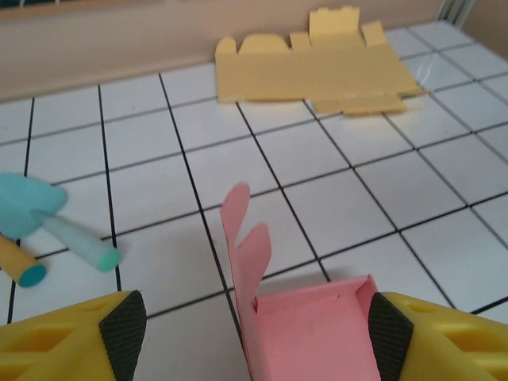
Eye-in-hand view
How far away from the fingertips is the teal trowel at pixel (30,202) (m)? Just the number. 0.368
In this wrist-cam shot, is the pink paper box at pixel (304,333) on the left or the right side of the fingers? right
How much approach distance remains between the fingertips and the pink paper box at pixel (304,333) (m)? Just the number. 0.127
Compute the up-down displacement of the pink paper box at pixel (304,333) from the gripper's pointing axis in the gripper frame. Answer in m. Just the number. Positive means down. 0.167
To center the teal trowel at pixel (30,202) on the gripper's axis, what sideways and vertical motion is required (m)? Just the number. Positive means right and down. [-0.258, 0.097]
